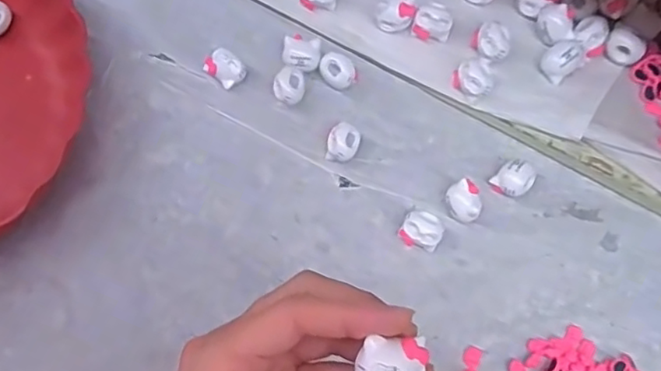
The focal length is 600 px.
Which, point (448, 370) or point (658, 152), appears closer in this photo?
point (448, 370)

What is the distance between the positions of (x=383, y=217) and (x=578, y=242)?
127 mm

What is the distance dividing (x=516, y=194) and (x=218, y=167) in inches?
7.69

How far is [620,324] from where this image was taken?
1.230ft

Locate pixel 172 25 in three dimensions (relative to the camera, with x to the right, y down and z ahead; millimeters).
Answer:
(-114, -113, 437)

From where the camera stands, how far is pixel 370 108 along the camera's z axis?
1.387ft

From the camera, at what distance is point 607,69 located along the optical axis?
0.414 meters

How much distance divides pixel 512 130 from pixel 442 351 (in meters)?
0.155

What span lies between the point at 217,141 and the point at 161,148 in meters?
0.038

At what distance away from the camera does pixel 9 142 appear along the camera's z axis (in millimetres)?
391

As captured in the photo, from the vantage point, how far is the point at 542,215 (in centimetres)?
39.7

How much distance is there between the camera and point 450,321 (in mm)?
368

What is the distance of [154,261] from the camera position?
372mm

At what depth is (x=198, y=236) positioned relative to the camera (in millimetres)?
380

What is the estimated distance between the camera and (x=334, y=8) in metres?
0.430

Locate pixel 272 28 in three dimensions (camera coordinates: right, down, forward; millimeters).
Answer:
(-42, -109, 435)

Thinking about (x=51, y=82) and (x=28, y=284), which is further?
(x=51, y=82)

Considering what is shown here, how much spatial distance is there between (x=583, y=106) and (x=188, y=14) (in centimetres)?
27.7

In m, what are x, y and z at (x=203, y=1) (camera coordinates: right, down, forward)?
(-0.093, -0.131, 0.444)

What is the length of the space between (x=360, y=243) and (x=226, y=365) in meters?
0.189
